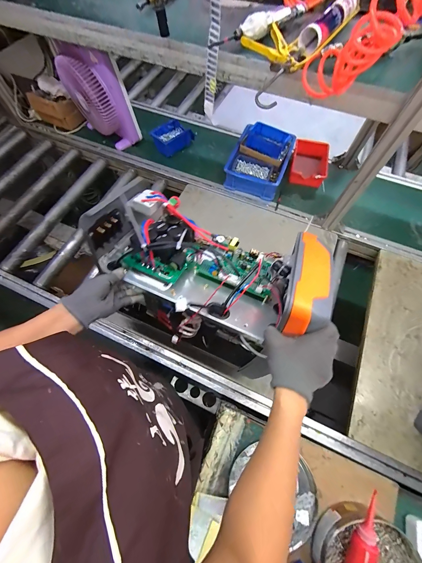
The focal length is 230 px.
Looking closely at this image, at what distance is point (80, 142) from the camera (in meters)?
1.06

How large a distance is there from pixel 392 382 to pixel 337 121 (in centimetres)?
106.4

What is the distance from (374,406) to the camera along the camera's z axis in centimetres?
60.8

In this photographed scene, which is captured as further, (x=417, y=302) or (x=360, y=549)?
(x=417, y=302)

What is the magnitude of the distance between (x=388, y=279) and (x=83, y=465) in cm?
91.1

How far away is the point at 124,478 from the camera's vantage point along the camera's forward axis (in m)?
0.19

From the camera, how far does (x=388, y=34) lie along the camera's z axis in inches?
15.01

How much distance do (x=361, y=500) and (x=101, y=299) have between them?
0.70m

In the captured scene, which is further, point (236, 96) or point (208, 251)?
point (236, 96)

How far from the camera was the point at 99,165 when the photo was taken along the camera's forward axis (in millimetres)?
1026

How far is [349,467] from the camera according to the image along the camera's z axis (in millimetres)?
537

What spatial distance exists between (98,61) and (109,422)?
40.20 inches

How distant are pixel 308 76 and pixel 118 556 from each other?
79.6 cm

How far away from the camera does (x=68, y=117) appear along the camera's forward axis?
3.296ft

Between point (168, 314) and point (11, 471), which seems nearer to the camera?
point (11, 471)

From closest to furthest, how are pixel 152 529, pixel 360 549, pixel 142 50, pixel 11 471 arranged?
pixel 11 471 < pixel 152 529 < pixel 360 549 < pixel 142 50

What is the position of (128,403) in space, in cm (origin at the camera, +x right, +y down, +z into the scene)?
(-8.7, 12.9, 24.4)

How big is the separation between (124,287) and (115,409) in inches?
11.95

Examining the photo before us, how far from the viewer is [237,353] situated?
0.58 metres

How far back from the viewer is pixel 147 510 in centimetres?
19.2

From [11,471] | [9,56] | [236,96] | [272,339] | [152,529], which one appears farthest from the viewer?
[9,56]

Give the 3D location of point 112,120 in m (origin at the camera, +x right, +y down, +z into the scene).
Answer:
(-0.402, -0.657, 0.934)

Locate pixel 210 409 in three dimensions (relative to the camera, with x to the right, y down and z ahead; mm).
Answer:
(0, 362, 648)
